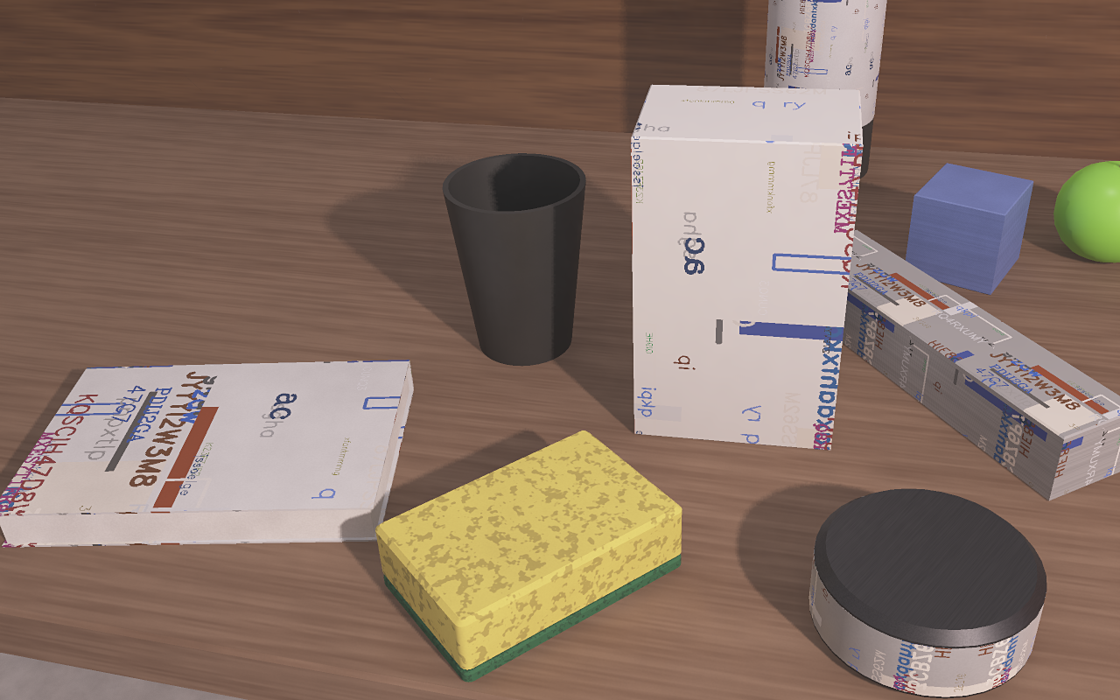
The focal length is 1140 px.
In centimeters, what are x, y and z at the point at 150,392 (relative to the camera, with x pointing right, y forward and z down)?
(-20.7, 57.7, 2.1)

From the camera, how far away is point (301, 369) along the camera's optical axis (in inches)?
23.15

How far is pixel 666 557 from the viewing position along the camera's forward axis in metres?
0.473

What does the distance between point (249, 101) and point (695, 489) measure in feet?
2.537

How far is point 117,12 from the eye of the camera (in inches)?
43.79

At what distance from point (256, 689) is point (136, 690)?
1.184 meters

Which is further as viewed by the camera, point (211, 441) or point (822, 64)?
point (822, 64)

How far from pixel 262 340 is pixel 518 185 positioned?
0.172m

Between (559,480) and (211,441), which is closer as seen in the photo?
(559,480)

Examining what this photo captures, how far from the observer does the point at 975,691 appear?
414 millimetres

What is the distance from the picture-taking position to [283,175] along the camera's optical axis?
0.845 metres

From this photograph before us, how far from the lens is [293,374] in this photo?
58.5cm

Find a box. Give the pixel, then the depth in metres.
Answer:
[742,260], 0.497 metres

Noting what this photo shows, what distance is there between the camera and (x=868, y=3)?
72.2cm

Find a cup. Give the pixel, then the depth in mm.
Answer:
(519, 251), 569 mm

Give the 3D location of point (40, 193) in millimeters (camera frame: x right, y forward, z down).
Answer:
(-381, 837, -115)

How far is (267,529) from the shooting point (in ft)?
1.656

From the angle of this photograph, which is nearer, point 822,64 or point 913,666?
point 913,666

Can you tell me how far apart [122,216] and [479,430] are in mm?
375
